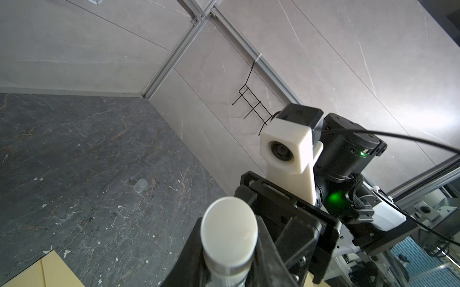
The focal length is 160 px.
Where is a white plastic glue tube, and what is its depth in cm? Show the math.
Pixel: (229, 231)
Edge pixels: (201, 241), (256, 241)
Size in pixels = 256 - 201 = 55 px
True size ≈ 2.1 cm
Depth = focal length × true size / size in pixels = 160 × 2.1 / 55 = 6.1 cm
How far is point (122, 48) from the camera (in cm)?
52.6
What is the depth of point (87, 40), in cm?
43.0
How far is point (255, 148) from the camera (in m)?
0.733
